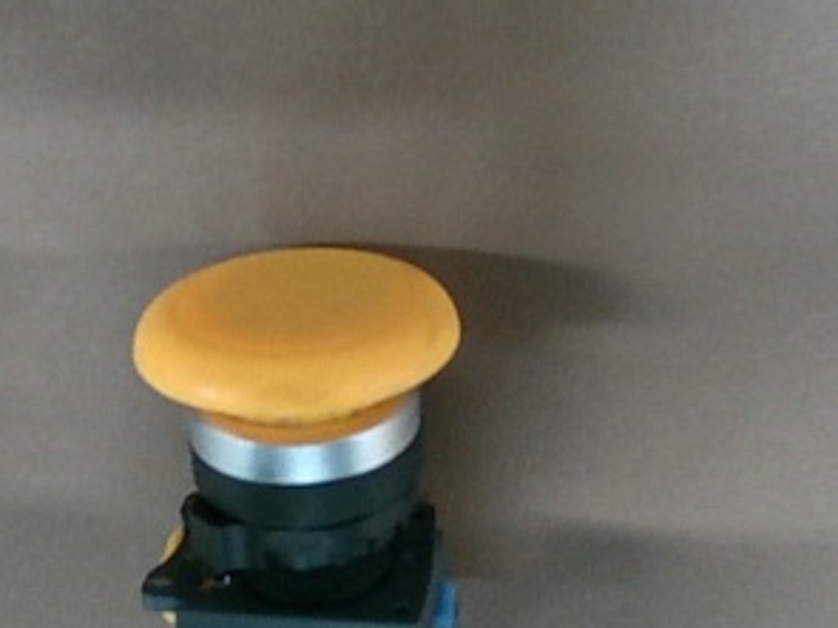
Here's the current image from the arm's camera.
More than 2 centimetres wide: is that true of the yellow button at (282,336)? Return a boolean.
true
distance camera the yellow button at (282,336)
Report lengths in centimeters.
13.0 centimetres
